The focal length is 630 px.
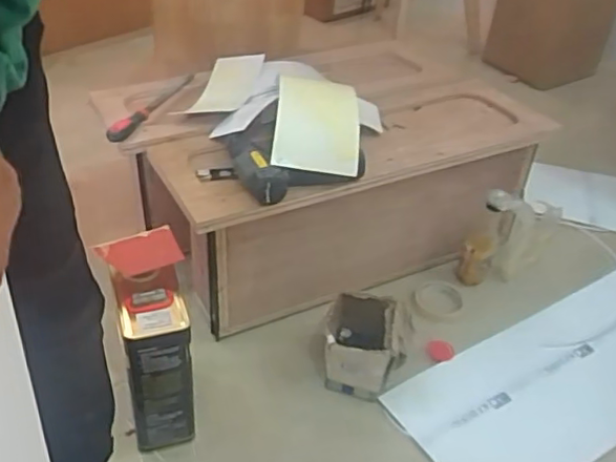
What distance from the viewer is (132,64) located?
1.915 m

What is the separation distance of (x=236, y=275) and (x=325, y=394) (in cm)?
23.8

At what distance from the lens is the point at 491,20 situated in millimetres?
1946

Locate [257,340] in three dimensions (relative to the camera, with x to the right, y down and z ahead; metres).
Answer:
(-0.085, 0.185, 1.066)

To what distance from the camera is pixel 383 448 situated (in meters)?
0.961

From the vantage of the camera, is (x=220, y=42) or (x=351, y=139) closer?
(x=351, y=139)

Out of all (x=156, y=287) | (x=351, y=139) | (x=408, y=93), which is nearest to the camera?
(x=156, y=287)

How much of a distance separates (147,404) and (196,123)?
48.8 cm

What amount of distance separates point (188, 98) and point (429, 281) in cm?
56.7

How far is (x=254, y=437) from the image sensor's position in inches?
37.69

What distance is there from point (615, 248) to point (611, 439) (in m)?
0.412

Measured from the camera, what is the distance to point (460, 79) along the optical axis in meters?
1.319

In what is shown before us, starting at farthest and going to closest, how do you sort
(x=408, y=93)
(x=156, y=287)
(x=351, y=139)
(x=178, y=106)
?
(x=408, y=93), (x=178, y=106), (x=351, y=139), (x=156, y=287)

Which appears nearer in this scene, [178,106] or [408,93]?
[178,106]

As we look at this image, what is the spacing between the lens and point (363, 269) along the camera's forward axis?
3.639 feet

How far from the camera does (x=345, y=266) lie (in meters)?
1.103

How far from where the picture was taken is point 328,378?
1006 millimetres

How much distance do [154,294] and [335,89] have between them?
450 millimetres

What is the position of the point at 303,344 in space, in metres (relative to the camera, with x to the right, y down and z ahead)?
(-0.007, 0.193, 1.073)

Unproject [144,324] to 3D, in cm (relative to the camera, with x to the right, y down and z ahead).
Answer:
(-20.9, 12.0, 79.4)

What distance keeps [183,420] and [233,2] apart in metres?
0.887

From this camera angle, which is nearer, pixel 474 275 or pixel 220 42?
pixel 474 275

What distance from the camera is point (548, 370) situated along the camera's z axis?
3.845ft
